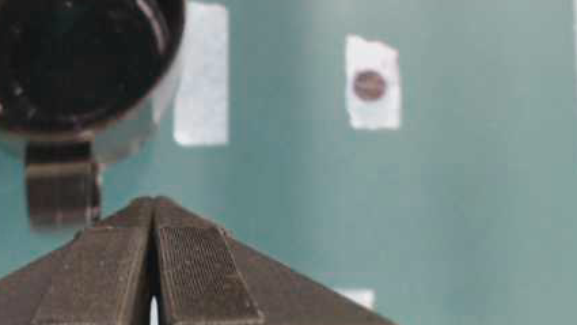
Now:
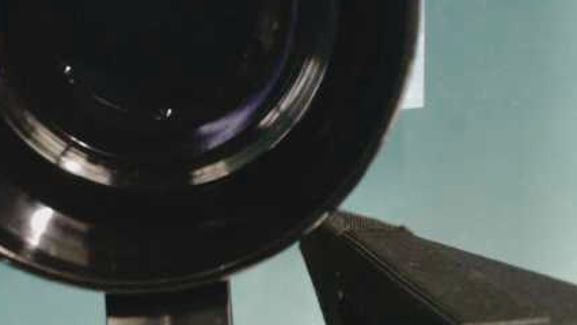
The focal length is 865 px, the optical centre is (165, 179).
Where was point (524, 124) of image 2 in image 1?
[286, 157]
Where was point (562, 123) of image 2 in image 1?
[308, 157]
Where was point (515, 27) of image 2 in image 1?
[279, 101]
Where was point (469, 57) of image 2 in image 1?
[253, 116]
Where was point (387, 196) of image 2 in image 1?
[205, 196]
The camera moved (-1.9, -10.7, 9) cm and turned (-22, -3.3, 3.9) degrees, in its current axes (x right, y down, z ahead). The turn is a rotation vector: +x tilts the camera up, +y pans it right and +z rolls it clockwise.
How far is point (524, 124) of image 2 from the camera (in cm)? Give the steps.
Same point in image 1: (286, 157)
Lens distortion: small
Corrected for the turn = (286, 157) rotated by (22, 3.3, -3.9) degrees = (337, -210)
Disparity in y = -210 - 124 = -334 px
Pixels from centre = -210 - 179 = -389 px
Depth = (focal length * move down - pixels from centre * move ahead) / disparity = (865 * (-10.7) - (-389) * 9) / (-334) = (-9255.5 - (-3501)) / (-334) = -5754.5 / (-334) = 17.2 cm
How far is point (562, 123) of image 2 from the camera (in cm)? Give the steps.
Same point in image 1: (308, 157)
Lens distortion: small
Corrected for the turn = (308, 157) rotated by (22, 3.3, -3.9) degrees = (362, -212)
Disparity in y = -212 - 123 = -335 px
Pixels from centre = -212 - 179 = -391 px
Depth = (focal length * move down - pixels from centre * move ahead) / disparity = (865 * (-10.7) - (-391) * 9) / (-335) = (-9255.5 - (-3519)) / (-335) = -5736.5 / (-335) = 17.1 cm
